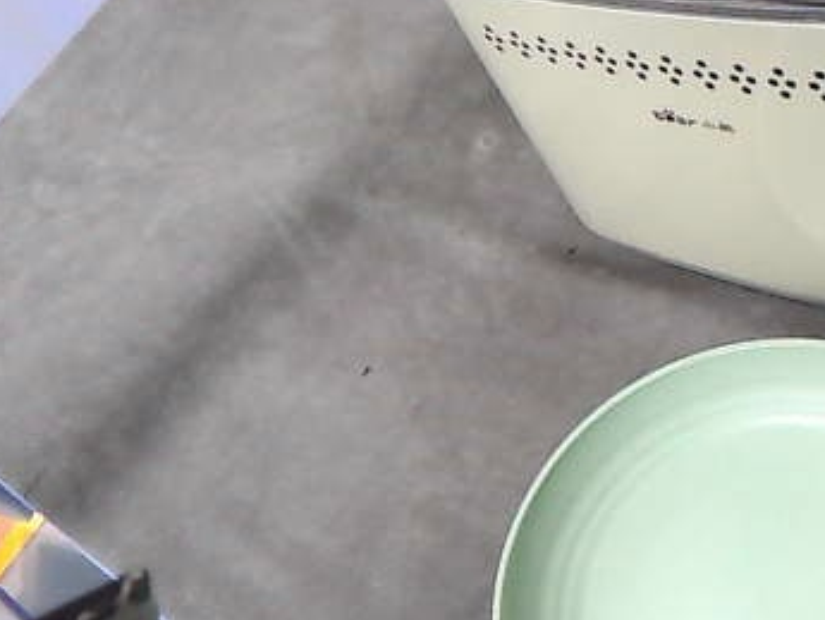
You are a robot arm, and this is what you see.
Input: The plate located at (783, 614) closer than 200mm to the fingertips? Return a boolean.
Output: False
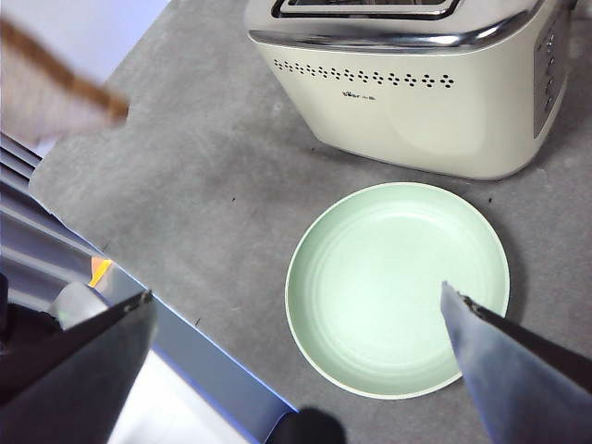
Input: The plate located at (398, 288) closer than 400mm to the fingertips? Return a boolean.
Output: True
